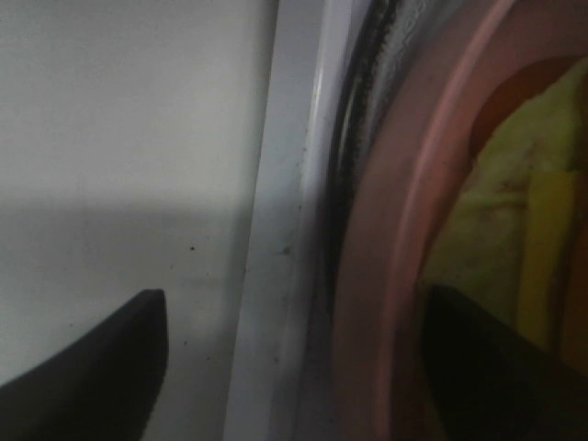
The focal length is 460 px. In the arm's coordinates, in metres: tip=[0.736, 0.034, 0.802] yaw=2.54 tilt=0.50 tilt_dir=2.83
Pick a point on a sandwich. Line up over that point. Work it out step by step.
Sandwich: pixel (501, 202)
Where the gripper would land: (290, 318)
Gap right in the image ~ 0.047 m
Gap up in the image ~ 0.032 m
Image right, in the arm's axes = (cos(yaw), sin(yaw)) = (cos(2.54), sin(2.54)) = (-0.824, 0.566)
Image up, in the arm's axes = (-sin(yaw), cos(yaw)) = (-0.566, -0.824)
Move = gap right * image right + gap up * image up = 0.047 * (-0.824, 0.566) + 0.032 * (-0.566, -0.824) = (-0.057, 0.000) m
Goal = tip + move = (0.736, 0.034) + (-0.057, 0.000) = (0.679, 0.034) m
Length of the move = sqrt((-0.057)**2 + 0.000**2) = 0.057 m
Already lined up (within 0.02 m)? 0.057 >= 0.02, so no
